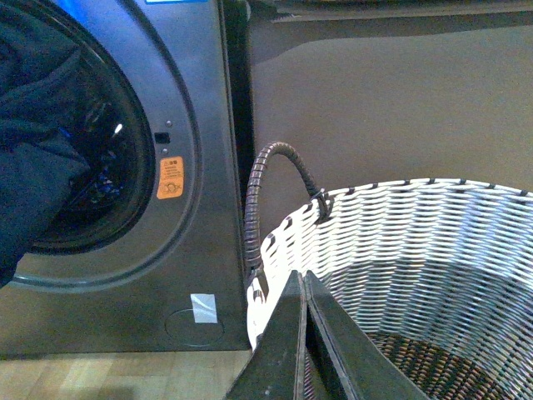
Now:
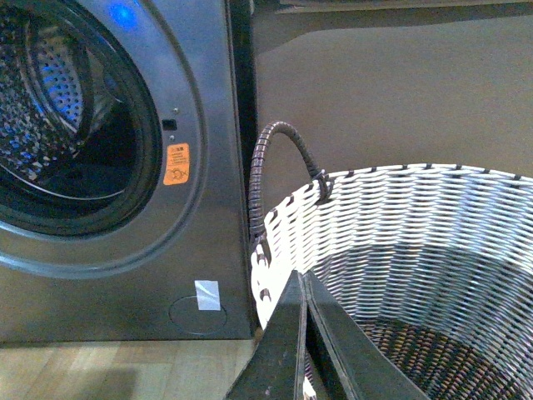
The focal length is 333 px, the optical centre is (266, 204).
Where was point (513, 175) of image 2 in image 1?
[519, 191]
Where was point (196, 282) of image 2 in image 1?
[193, 295]
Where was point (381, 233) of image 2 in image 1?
[382, 249]
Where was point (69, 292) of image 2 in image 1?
[62, 304]
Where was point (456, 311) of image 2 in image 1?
[459, 327]
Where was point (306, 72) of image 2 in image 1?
[305, 84]
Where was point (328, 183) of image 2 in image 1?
[328, 202]
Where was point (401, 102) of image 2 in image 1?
[403, 115]
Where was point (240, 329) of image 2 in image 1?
[237, 341]
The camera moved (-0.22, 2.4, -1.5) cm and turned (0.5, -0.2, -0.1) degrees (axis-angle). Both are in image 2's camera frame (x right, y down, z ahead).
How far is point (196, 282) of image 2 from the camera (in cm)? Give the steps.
Match in image 1: (193, 295)
Lens distortion: small
With the camera's turn undone = (193, 295) rotated by (-0.5, 0.2, 0.1) degrees = (194, 298)
Shift in y = 298 − 282 = 16 px
Pixels from centre = 298 − 204 = 94 px
Depth = (focal length × move down − pixels from centre × move ahead) ÷ shift = (333 × 2.4 − 94 × (-1.5)) ÷ 16 = (799.2 − (-141)) ÷ 16 = 940.2 ÷ 16 = 58.8 cm
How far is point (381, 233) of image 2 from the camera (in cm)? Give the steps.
Match in image 1: (382, 249)
Lens distortion: small
With the camera's turn undone = (382, 249) rotated by (-0.5, 0.2, 0.1) degrees = (383, 252)
Shift in y = 252 − 233 = 19 px
Pixels from centre = 252 − 204 = 48 px
Depth = (focal length × move down − pixels from centre × move ahead) ÷ shift = (333 × 2.4 − 48 × (-1.5)) ÷ 19 = (799.2 − (-72)) ÷ 19 = 871.2 ÷ 19 = 45.9 cm
